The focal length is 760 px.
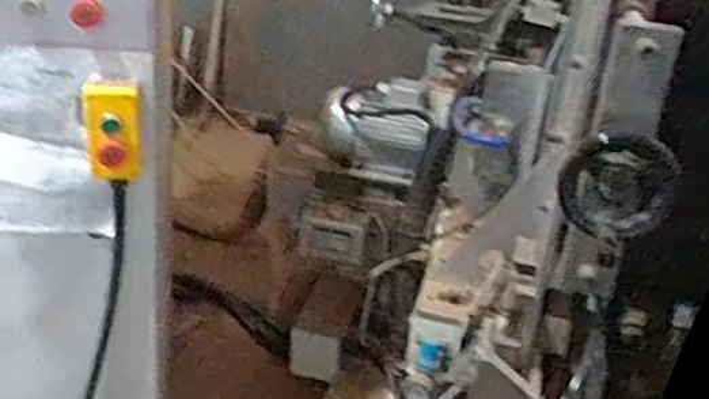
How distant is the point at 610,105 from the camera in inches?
25.36

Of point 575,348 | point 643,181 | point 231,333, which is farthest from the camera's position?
point 231,333

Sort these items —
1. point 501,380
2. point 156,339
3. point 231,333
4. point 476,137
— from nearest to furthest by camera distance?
1. point 501,380
2. point 476,137
3. point 156,339
4. point 231,333

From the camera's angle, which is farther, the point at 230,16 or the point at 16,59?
the point at 230,16

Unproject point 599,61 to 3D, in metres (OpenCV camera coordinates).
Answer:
(0.273, -0.154, 0.847)

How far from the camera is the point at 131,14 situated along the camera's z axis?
3.378 ft

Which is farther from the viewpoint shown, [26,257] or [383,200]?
[383,200]

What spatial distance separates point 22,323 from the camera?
1257 millimetres

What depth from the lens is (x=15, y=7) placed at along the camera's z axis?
0.993 meters

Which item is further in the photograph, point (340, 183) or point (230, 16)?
point (230, 16)

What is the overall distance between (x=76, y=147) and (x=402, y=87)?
628 millimetres

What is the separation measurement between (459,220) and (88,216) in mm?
610

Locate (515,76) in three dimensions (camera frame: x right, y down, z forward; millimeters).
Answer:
(271, -207, 1279)

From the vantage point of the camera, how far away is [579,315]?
40.83 inches

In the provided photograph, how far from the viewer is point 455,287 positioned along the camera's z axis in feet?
3.742

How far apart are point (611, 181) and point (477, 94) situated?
2.156 ft

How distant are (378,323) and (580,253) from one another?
3.014 feet

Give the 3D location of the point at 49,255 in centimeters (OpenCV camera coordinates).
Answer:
(-47.3, 8.7, 117.7)

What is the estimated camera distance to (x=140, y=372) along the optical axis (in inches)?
58.96

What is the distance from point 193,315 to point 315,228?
37.87 inches

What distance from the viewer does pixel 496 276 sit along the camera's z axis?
1.134 metres

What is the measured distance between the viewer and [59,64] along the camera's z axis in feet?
3.416

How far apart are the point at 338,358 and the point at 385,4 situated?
0.843 meters
